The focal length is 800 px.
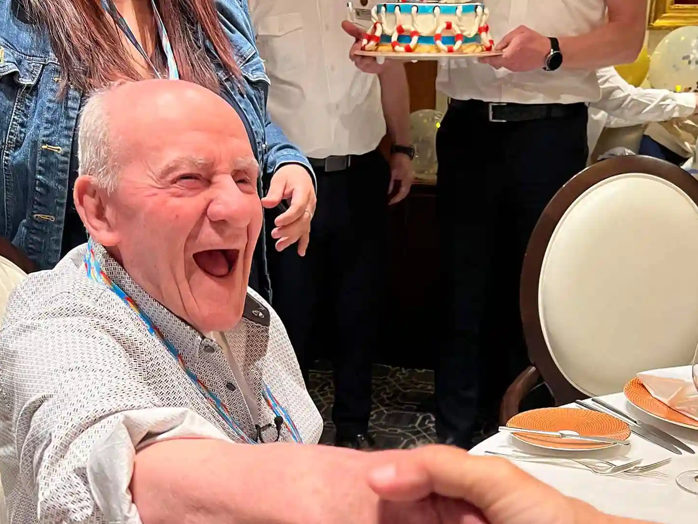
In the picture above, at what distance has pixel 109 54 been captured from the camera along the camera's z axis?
1359 millimetres

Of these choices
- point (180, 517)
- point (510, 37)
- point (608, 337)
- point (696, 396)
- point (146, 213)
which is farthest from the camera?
point (510, 37)

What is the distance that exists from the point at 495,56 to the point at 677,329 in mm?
905

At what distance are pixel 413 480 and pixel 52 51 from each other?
1.14 m

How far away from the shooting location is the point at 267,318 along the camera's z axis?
125cm

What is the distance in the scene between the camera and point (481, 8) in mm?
2326

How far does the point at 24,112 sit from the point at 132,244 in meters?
0.50

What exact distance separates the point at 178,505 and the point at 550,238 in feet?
4.17

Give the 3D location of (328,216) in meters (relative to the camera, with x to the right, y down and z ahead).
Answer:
(-0.07, -0.15, 2.63)

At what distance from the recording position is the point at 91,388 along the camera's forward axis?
30.4 inches

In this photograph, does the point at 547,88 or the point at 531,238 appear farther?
the point at 547,88

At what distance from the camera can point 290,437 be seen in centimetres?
118

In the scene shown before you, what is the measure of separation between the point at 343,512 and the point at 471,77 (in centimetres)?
202

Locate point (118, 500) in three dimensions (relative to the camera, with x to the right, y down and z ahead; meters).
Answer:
(-0.19, 0.20, 0.67)

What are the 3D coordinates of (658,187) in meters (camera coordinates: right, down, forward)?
(0.69, -0.17, 1.80)

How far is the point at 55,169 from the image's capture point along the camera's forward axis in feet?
4.50

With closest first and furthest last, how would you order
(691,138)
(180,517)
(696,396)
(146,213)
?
(180,517) < (146,213) < (696,396) < (691,138)

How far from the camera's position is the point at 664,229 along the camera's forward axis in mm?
1781

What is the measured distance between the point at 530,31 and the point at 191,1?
109cm

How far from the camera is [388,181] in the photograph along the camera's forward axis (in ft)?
9.38

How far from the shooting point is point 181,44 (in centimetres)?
147

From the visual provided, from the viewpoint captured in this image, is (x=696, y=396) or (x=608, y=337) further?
(x=608, y=337)

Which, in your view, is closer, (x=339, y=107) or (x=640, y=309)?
(x=640, y=309)
